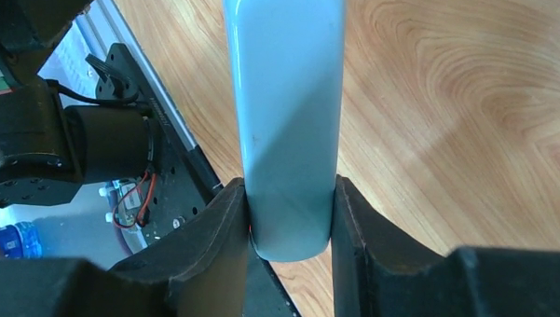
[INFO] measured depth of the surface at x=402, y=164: 8 in
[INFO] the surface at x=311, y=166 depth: 5 in
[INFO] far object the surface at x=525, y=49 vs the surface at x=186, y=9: the surface at x=186, y=9
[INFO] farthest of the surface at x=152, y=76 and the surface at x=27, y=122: the surface at x=152, y=76
